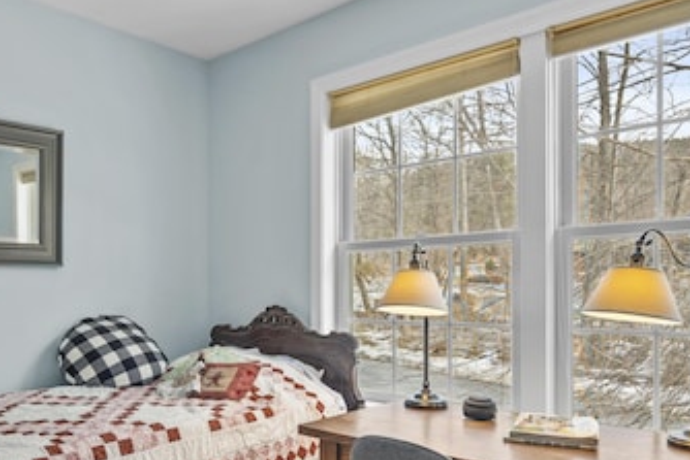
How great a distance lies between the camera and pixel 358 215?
306cm

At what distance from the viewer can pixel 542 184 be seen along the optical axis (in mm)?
2408

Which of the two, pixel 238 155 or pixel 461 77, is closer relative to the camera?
pixel 461 77

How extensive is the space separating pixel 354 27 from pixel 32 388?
88.4 inches

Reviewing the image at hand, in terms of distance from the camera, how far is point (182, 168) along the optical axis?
3488 millimetres

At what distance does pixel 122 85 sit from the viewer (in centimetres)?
322

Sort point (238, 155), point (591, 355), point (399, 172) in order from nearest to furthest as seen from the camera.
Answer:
1. point (591, 355)
2. point (399, 172)
3. point (238, 155)

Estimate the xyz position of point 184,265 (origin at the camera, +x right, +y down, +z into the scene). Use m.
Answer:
(-0.91, 0.20, 3.45)

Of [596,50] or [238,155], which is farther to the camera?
[238,155]

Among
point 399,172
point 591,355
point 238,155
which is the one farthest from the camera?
point 238,155

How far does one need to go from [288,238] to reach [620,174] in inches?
59.6

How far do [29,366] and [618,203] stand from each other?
2528mm

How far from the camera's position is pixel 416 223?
2846 millimetres

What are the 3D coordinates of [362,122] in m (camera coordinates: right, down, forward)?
(0.07, -0.49, 3.01)

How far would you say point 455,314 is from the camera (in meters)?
2.66

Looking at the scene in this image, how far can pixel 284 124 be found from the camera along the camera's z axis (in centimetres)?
326

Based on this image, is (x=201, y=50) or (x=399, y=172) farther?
(x=201, y=50)

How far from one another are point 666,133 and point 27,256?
8.45ft

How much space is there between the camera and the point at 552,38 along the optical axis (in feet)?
8.06

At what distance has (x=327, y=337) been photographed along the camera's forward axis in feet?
9.39

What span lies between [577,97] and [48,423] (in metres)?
2.19

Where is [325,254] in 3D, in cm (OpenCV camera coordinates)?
(-10, 13, 301)

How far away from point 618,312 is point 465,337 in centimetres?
94
